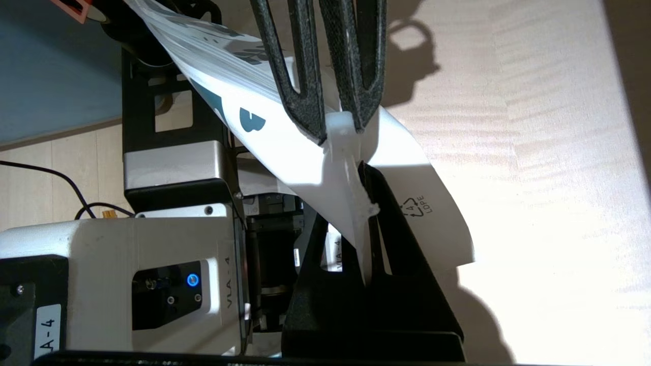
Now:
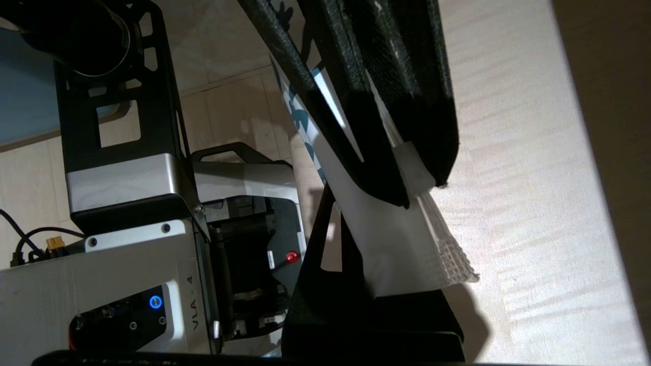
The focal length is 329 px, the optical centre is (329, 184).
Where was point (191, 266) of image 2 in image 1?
[229, 248]
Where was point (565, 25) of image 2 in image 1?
[618, 31]
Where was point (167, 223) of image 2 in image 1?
[210, 206]
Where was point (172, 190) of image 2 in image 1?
[217, 175]
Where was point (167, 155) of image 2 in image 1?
[215, 142]
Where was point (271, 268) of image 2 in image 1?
[296, 266]
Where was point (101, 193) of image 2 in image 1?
[153, 174]
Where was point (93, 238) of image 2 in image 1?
[142, 214]
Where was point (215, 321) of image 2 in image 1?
[247, 304]
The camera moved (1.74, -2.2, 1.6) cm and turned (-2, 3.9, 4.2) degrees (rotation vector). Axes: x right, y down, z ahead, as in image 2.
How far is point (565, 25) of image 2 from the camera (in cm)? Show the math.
Same point in image 1: (618, 31)
Lens distortion: small
With the camera's turn undone = (618, 31) rotated by (2, -3.9, -4.2) degrees = (573, 6)
Disparity in y = 6 - 25 = -19 px
Pixels from centre = 6 - 184 = -178 px
Depth = (focal length * move down - pixels from centre * move ahead) / disparity = (329 * (-2.2) - (-178) * 1.6) / (-19) = (-723.8 - (-284.8)) / (-19) = -439 / (-19) = 23.1 cm
